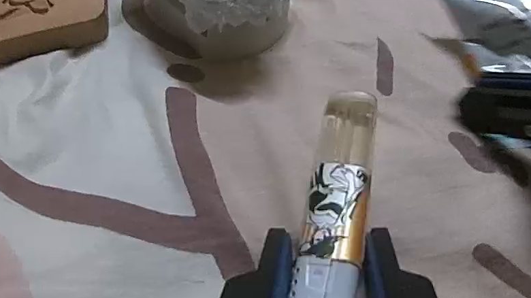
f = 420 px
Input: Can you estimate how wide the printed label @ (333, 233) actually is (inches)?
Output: It measures about 0.7 inches.
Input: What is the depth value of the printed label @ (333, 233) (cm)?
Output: 11.3 centimetres.
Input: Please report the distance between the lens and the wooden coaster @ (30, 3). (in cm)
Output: Around 14.5 centimetres.
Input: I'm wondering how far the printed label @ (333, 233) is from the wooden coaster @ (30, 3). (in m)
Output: It comes to 0.161 metres.
